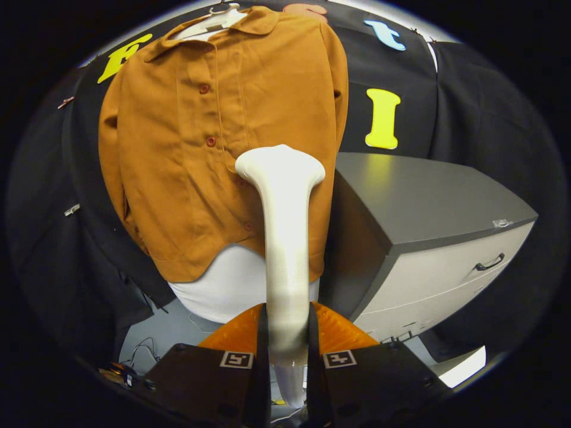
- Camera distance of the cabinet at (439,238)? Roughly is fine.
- Approximately 13 cm
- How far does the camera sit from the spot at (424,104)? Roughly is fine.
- Approximately 58 cm
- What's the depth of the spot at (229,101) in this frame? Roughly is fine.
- Approximately 22 cm
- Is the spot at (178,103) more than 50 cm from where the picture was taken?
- No
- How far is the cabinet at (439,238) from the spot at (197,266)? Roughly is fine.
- Approximately 37 cm
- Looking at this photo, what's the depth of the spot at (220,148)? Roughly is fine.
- Approximately 25 cm
